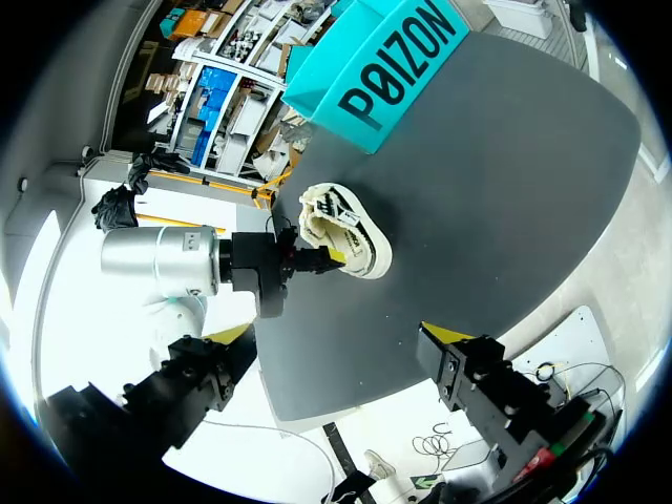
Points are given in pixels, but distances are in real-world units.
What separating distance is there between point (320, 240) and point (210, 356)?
12.54 inches

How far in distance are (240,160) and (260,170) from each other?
1.181 ft

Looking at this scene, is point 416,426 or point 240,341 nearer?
point 240,341

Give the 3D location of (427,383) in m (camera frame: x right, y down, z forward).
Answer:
(0.472, 0.709, 0.950)

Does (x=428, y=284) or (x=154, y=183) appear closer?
(x=428, y=284)

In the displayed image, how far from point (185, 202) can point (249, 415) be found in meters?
2.022

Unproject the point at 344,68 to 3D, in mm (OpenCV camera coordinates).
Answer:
(9, -288, 264)

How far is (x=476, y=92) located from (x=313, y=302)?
54.7 centimetres

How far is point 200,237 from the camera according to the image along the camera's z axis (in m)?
0.235

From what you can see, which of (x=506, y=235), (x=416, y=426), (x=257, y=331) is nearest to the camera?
(x=506, y=235)

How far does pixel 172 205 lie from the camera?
174.1 centimetres

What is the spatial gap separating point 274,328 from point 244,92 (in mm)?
2203

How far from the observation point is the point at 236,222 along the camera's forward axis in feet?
2.134

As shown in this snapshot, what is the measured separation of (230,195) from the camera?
2.181 m

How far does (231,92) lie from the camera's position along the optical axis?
59.54 inches

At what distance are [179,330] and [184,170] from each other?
2092mm

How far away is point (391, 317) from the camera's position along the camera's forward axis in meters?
0.339

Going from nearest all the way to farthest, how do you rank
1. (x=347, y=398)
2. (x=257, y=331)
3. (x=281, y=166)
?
(x=347, y=398) < (x=257, y=331) < (x=281, y=166)

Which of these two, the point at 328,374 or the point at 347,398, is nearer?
the point at 347,398

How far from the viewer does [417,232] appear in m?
0.325

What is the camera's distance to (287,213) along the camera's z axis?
678 mm

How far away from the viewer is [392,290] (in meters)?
0.346

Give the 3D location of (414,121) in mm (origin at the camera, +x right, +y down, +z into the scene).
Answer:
(139, -238, 342)
